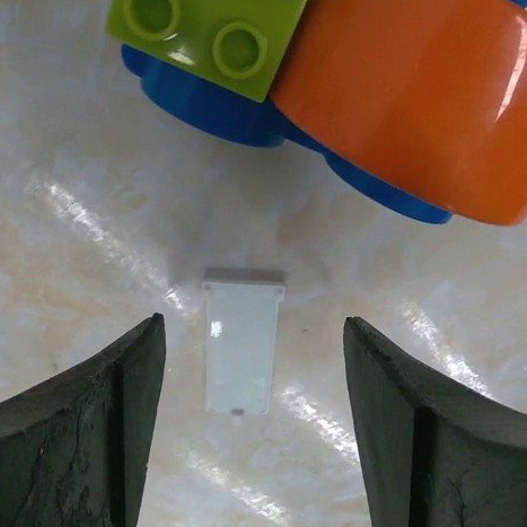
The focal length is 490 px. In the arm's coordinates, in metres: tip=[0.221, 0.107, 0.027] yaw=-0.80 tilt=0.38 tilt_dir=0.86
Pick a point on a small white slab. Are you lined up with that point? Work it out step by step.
Small white slab: at (243, 344)
Going straight down, the gripper lands at: (256, 298)
Gap right in the picture ~ -0.005 m
Gap up in the picture ~ -0.020 m
Picture right, in the arm's axes = (cos(yaw), sin(yaw)) = (cos(-0.80), sin(-0.80)) = (0.697, -0.717)
Picture up, in the arm's axes = (-sin(yaw), cos(yaw)) = (0.717, 0.697)
Move = gap right * picture right + gap up * picture up = -0.005 * (0.697, -0.717) + (-0.020) * (0.717, 0.697) = (-0.018, -0.010) m
Target = tip + move = (0.221, 0.107) + (-0.018, -0.010) = (0.203, 0.097) m
Length of the move = sqrt((-0.018)**2 + (-0.010)**2) = 0.021 m
Lined up (within 0.02 m)? 0.021 >= 0.02, so no
